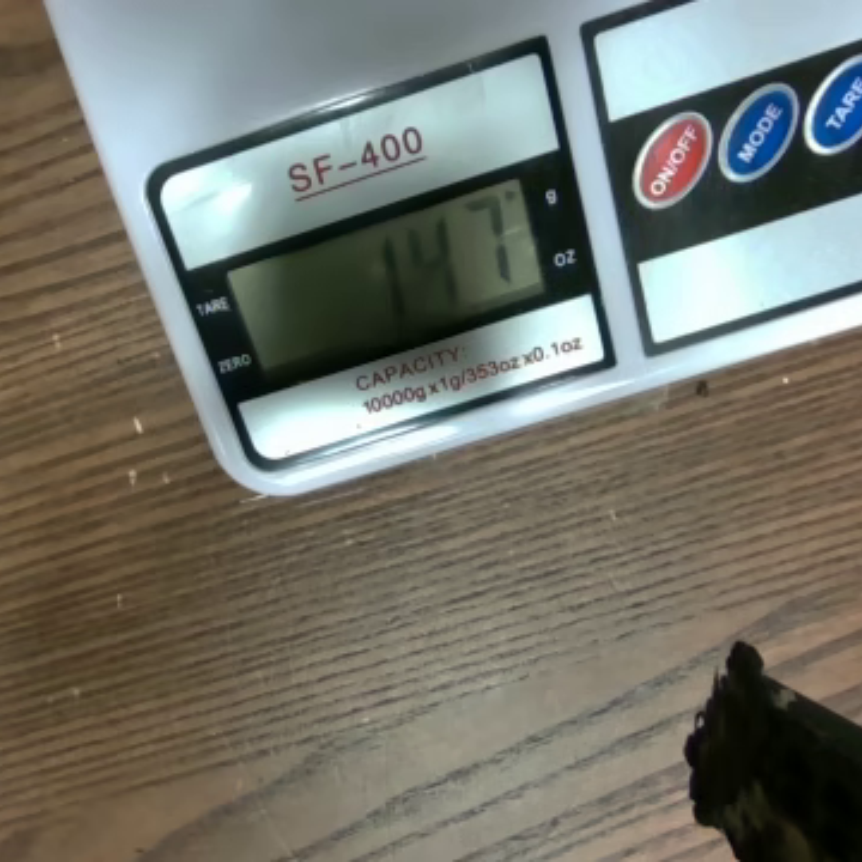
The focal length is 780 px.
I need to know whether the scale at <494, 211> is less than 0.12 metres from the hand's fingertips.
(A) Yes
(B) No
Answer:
(A)
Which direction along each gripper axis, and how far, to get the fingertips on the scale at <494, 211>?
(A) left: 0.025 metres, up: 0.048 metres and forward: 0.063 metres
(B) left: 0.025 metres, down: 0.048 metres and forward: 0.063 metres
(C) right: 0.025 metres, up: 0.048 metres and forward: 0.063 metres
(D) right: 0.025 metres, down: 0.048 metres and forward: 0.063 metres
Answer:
(C)
